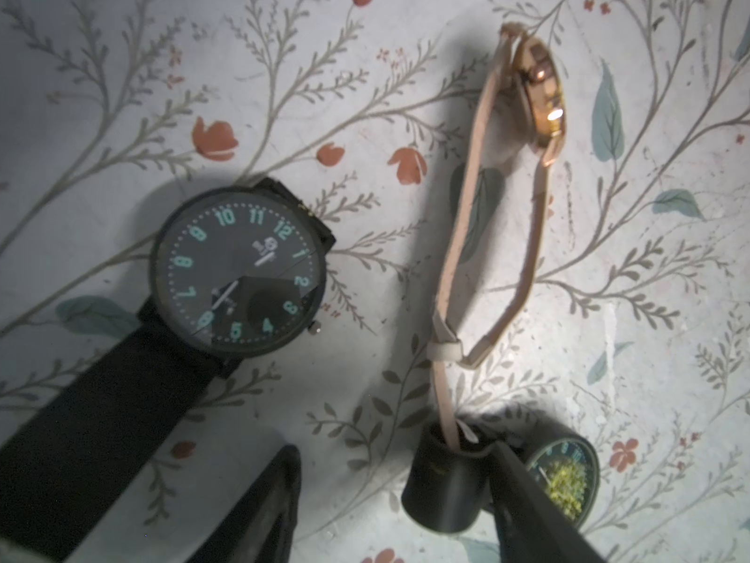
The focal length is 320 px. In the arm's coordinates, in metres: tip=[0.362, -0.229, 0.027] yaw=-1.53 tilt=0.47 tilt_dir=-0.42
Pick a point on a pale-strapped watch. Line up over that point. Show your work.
Pale-strapped watch: at (540, 97)
Going straight down, the gripper lands at: (383, 441)
Offset right in the picture ≈ 0.035 m
Offset up in the picture ≈ 0.095 m
Picture right, in the arm's axes = (cos(yaw), sin(yaw)) = (cos(-1.53), sin(-1.53)) = (0.041, -0.999)
Picture up, in the arm's axes = (-sin(yaw), cos(yaw)) = (0.999, 0.041)
Move = offset right · picture right + offset up · picture up = 0.035 · (0.041, -0.999) + 0.095 · (0.999, 0.041) = (0.096, -0.031) m
Target = tip + move = (0.362, -0.229) + (0.096, -0.031) = (0.458, -0.260) m
Distance to move = √(0.096² + (-0.031)²) = 0.101 m
Lined up before the move (within 0.02 m)? 0.101 ≥ 0.02, so no
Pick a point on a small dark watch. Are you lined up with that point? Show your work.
Small dark watch: at (565, 480)
Going straight down, the gripper lands at: (383, 441)
Offset right in the picture ≈ 0.061 m
Offset up in the picture ≈ -0.016 m
Picture right, in the arm's axes = (cos(yaw), sin(yaw)) = (cos(-1.53), sin(-1.53)) = (0.041, -0.999)
Picture up, in the arm's axes = (-sin(yaw), cos(yaw)) = (0.999, 0.041)
Move = offset right · picture right + offset up · picture up = 0.061 · (0.041, -0.999) + (-0.016) · (0.999, 0.041) = (-0.013, -0.062) m
Target = tip + move = (0.362, -0.229) + (-0.013, -0.062) = (0.349, -0.291) m
Distance to move = √((-0.013)² + (-0.062)²) = 0.063 m
Lined up (within 0.02 m)? 0.063 ≥ 0.02, so no
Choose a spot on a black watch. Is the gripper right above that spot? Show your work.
Black watch: at (236, 278)
Going straight down, the gripper lands at: (383, 441)
Offset right in the picture ≈ -0.041 m
Offset up in the picture ≈ 0.052 m
Picture right, in the arm's axes = (cos(yaw), sin(yaw)) = (cos(-1.53), sin(-1.53)) = (0.041, -0.999)
Picture up, in the arm's axes = (-sin(yaw), cos(yaw)) = (0.999, 0.041)
Move = offset right · picture right + offset up · picture up = -0.041 · (0.041, -0.999) + 0.052 · (0.999, 0.041) = (0.050, 0.043) m
Target = tip + move = (0.362, -0.229) + (0.050, 0.043) = (0.412, -0.186) m
Distance to move = √(0.050² + 0.043²) = 0.066 m
Lined up (within 0.02 m)? 0.066 ≥ 0.02, so no
